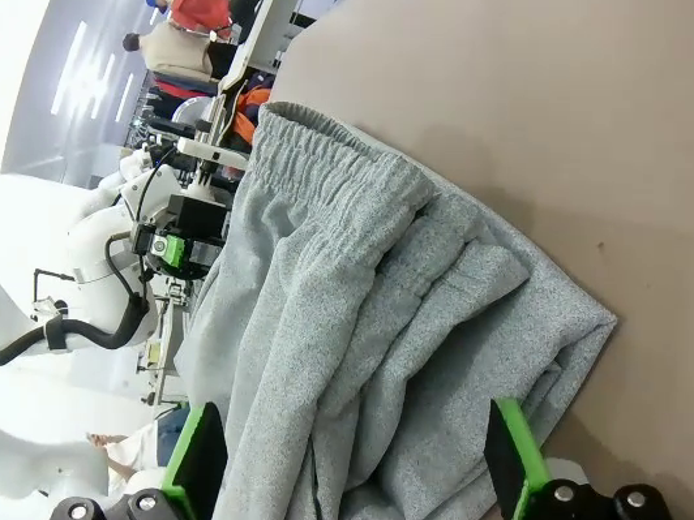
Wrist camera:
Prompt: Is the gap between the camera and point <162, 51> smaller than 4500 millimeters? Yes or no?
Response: Yes

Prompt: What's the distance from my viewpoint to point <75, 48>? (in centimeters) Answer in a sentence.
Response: From the lens, point <75, 48> is about 413 centimeters away.

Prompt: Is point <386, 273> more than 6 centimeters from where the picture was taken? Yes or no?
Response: Yes

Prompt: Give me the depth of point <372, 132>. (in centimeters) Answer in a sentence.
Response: The distance from the camera to point <372, 132> is 34 centimeters.

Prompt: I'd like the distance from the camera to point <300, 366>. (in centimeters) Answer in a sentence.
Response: The range from the camera to point <300, 366> is 14 centimeters.

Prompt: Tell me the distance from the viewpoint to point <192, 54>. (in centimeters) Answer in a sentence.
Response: Point <192, 54> lies at roughly 359 centimeters from the camera.

